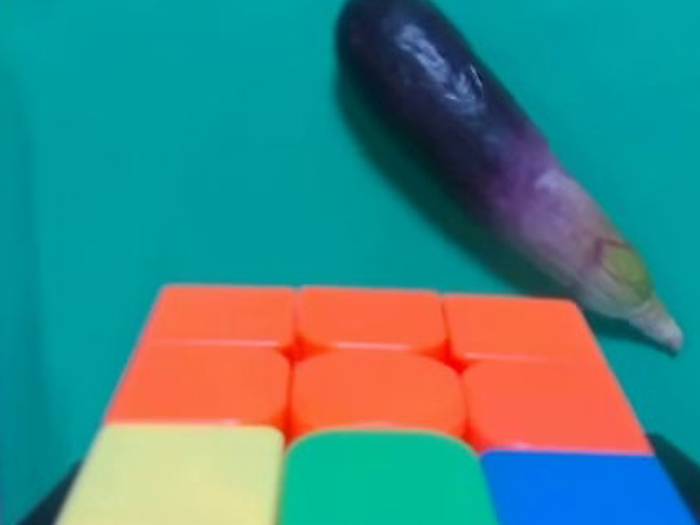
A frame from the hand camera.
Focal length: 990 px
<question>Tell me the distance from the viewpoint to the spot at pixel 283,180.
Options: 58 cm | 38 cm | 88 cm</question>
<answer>38 cm</answer>
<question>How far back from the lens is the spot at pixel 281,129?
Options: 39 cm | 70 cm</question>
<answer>39 cm</answer>
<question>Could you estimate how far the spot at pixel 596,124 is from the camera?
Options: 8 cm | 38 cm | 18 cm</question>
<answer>38 cm</answer>
